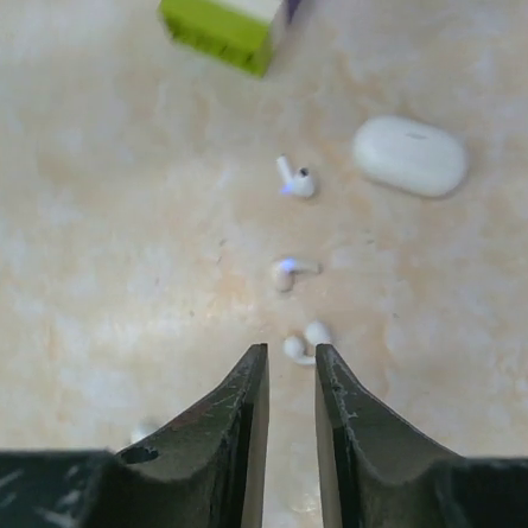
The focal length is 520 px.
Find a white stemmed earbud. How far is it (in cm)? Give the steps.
Pixel: (290, 266)
Opposite edges: (273, 281), (309, 260)
Size in the image = sqrt((309 - 273)^2 + (281 - 260)^2) = 42 px
Actual size ≈ 2.5 cm
Depth = focal length * actual size / size in the image = 520 * 2.5 / 42 = 31.0 cm
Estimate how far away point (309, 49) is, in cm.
31.5
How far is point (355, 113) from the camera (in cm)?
31.2
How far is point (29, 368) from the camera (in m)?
0.291
